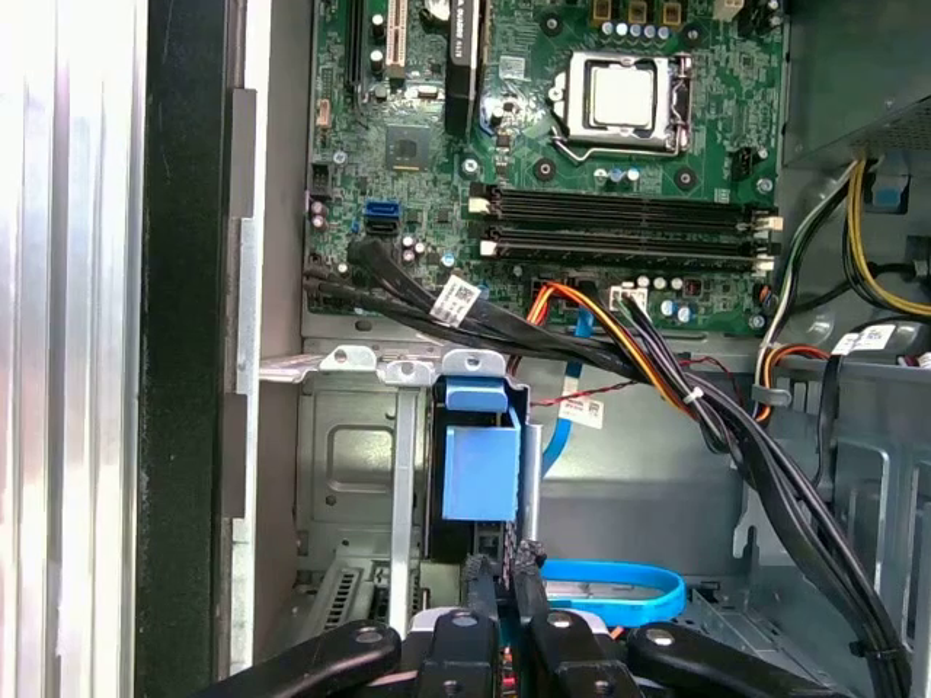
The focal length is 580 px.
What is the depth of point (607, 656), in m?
0.099
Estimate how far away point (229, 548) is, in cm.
14.6
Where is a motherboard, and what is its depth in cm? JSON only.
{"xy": [521, 144], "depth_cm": 29.6}
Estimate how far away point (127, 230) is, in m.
0.304
